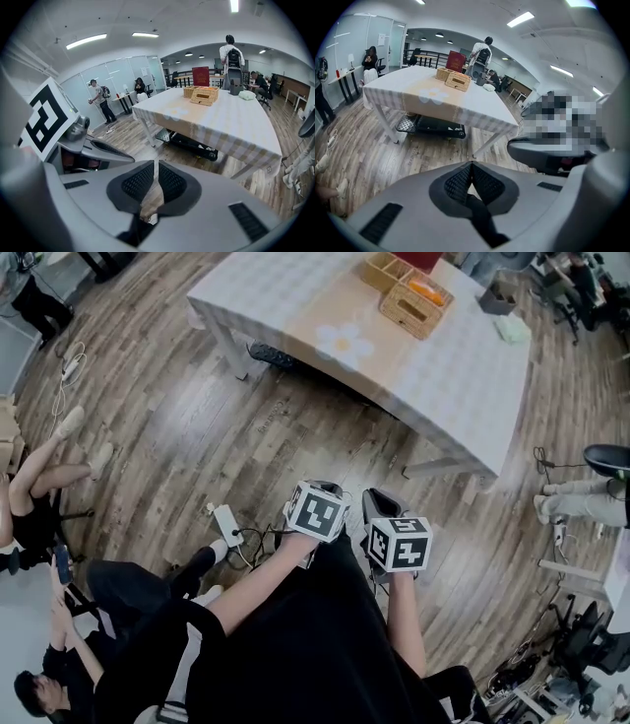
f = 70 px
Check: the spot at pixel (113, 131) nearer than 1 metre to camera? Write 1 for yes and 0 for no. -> 0
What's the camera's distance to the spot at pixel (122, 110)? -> The depth is 3.14 metres.
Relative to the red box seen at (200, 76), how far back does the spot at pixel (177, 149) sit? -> About 0.41 metres further away.
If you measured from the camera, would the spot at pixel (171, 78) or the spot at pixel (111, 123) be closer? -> The closer one is the spot at pixel (111, 123).
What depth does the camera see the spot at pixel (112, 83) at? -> About 2.54 metres.
